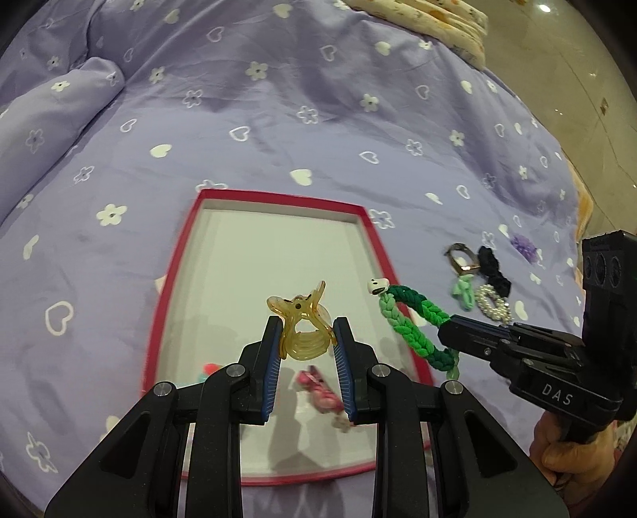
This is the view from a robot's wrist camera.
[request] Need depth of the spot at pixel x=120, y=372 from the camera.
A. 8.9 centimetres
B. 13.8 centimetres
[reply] B
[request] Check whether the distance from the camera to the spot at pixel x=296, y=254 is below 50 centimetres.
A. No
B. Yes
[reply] B
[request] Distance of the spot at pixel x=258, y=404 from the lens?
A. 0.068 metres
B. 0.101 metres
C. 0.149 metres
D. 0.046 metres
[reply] A
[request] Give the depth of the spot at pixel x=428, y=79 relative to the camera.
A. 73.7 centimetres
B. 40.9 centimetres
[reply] B
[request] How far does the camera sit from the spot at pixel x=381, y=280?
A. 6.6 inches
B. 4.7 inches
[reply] A
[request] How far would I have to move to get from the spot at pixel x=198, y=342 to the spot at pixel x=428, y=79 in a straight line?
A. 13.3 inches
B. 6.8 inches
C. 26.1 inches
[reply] C
